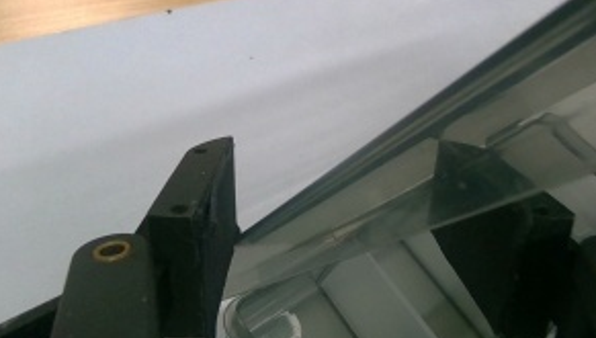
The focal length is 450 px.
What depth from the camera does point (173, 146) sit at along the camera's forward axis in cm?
20.6

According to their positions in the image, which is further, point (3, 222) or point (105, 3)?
point (105, 3)

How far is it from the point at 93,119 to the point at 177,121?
0.04 m

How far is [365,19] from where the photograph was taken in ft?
1.02

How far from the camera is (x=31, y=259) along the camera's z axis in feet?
0.53

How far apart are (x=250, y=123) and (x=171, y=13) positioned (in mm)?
90

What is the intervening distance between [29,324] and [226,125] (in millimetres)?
162

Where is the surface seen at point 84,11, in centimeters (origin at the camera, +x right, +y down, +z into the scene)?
(-13.2, -9.8, 27.1)

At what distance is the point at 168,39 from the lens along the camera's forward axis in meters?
0.24

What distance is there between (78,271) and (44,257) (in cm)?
11.7

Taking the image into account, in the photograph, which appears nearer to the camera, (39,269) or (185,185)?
(185,185)

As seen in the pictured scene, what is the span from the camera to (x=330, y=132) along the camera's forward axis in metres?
0.24

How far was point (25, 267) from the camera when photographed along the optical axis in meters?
0.16

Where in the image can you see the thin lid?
(521, 97)

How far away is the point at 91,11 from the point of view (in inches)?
10.74

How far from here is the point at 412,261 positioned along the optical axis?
0.669 ft

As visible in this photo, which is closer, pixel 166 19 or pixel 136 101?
pixel 136 101

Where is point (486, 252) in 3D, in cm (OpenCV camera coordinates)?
(3.5, 1.6, 8.4)
